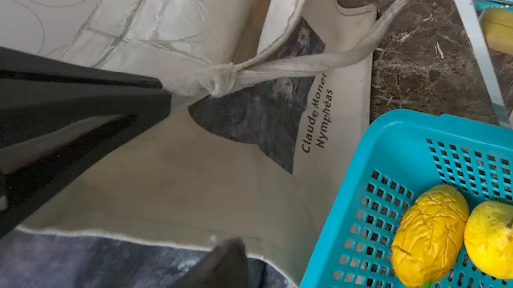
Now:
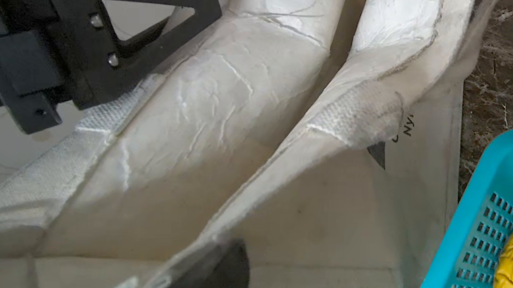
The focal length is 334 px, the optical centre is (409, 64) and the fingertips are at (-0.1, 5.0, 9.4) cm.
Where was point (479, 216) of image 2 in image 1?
[361, 191]
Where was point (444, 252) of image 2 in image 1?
[329, 226]
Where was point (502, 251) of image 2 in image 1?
[397, 227]
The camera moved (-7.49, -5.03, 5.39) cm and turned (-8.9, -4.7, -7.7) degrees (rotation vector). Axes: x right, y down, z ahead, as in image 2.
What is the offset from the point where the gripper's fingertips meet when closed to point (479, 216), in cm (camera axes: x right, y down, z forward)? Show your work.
In image 1: (361, 191)
Lens distortion: small
Corrected for the turn = (361, 191) rotated by (8.9, 4.7, 7.7) degrees = (378, 128)
Parallax in x = 378 − 479 = -101 px
Pixels from centre = 378 − 409 = -31 px
Depth = (focal length × move right − pixels from centre × move ahead) / parallax = (334 × (-7.49) − (-31) × 5.39) / (-101) = (-2501.66 − (-167.09)) / (-101) = -2334.57 / (-101) = 23.1 cm
Right of the camera ≈ 4.8 cm
Down from the camera ≈ 9.9 cm
From the fingertips = (right, down, depth) − fingertips = (4.8, 9.9, 23.1) − (-0.1, 5.0, 9.4) = (4.9, 4.9, 13.7) cm
Between the fingers? no
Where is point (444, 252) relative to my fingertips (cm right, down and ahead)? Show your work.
In image 1: (329, 226)
Lens distortion: small
Corrected for the turn = (329, 226) rotated by (8.9, 4.7, 7.7) degrees = (345, 155)
Parallax in x = 345 − 444 = -99 px
Pixels from centre = 345 − 409 = -64 px
Depth = (focal length × move right − pixels from centre × move ahead) / parallax = (334 × (-7.49) − (-64) × 5.39) / (-99) = (-2501.66 − (-344.96)) / (-99) = -2156.7 / (-99) = 21.8 cm
Right of the camera ≈ 2.2 cm
Down from the camera ≈ 11.6 cm
From the fingertips = (right, down, depth) − fingertips = (2.2, 11.6, 21.8) − (-0.1, 5.0, 9.4) = (2.3, 6.6, 12.4) cm
Between the fingers? no
